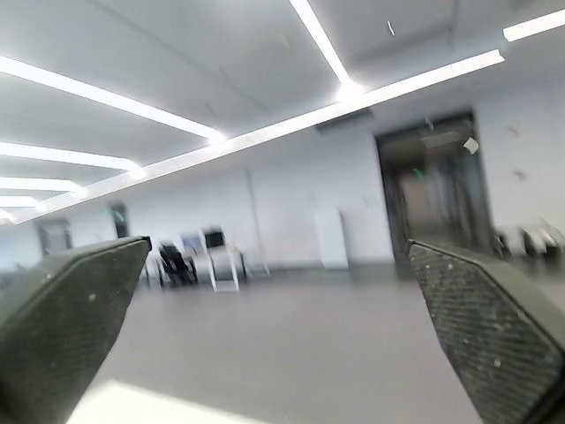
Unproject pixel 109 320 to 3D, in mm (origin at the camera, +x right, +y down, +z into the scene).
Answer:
(-46, 25, 71)

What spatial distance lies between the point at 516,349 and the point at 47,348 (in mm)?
93

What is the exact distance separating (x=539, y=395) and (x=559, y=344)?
0.035 ft

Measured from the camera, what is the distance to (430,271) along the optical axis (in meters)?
0.080

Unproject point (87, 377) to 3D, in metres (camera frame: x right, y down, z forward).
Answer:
(-0.046, 0.036, 0.064)

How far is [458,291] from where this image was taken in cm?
6.8

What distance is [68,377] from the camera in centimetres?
5.8

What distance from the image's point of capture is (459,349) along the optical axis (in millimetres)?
67

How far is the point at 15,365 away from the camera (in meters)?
0.048

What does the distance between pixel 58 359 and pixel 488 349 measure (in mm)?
91

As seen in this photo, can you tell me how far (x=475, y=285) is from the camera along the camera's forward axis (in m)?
0.062

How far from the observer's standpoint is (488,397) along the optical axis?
0.058 meters

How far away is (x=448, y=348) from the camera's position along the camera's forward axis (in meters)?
0.072

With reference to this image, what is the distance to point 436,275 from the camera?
0.077m

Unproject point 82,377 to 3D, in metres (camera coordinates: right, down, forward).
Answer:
(-0.046, 0.035, 0.062)
